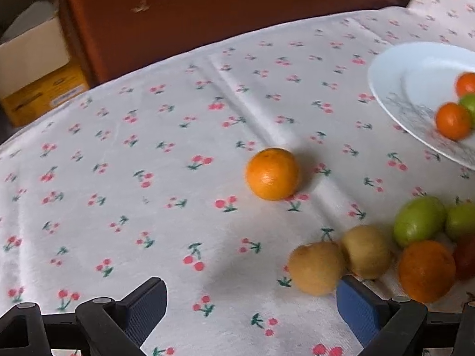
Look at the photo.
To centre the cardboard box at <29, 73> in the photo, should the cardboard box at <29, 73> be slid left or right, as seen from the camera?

Right.

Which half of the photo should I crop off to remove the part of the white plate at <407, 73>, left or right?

Right.

